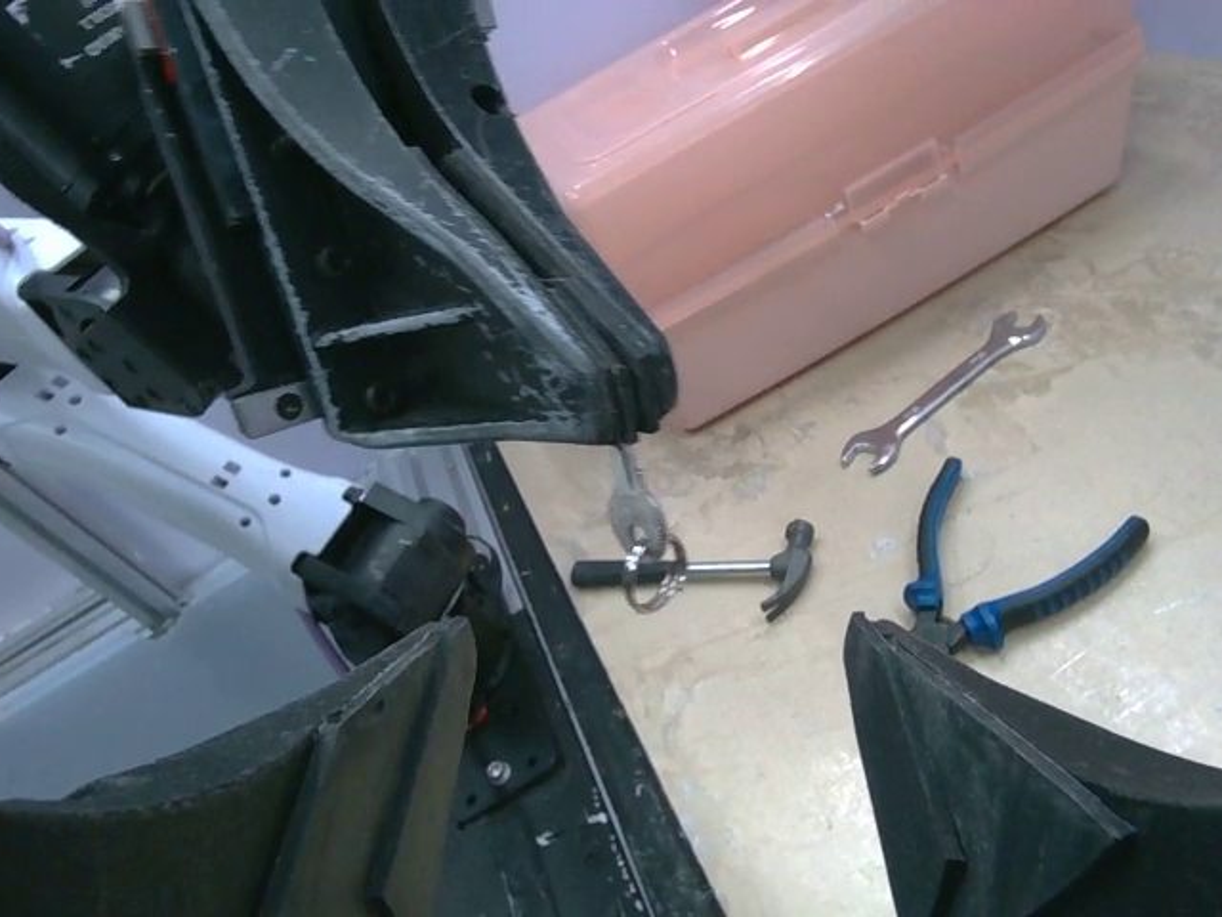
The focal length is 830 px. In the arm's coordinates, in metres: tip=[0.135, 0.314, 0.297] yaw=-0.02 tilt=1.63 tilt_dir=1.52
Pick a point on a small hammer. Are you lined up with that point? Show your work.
Small hammer: pixel (789, 568)
Spot straight below the gripper: below the image
Offset right in the image ≈ -0.030 m
Offset up in the image ≈ 0.227 m
Image right, in the arm's axes = (cos(yaw), sin(yaw)) = (cos(-0.02), sin(-0.02)) = (1.000, -0.020)
Image up, in the arm's axes = (-sin(yaw), cos(yaw)) = (0.020, 1.000)
Move = offset right * image right + offset up * image up = -0.030 * (1.000, -0.020) + 0.227 * (0.020, 1.000) = (-0.025, 0.228) m
New position = tip + move = (0.135, 0.314) + (-0.025, 0.228) = (0.110, 0.542) m
Distance to move = sqrt((-0.025)^2 + 0.228^2) = 0.229 m
Lined up (within 0.02 m)? 0.229 >= 0.02, so no
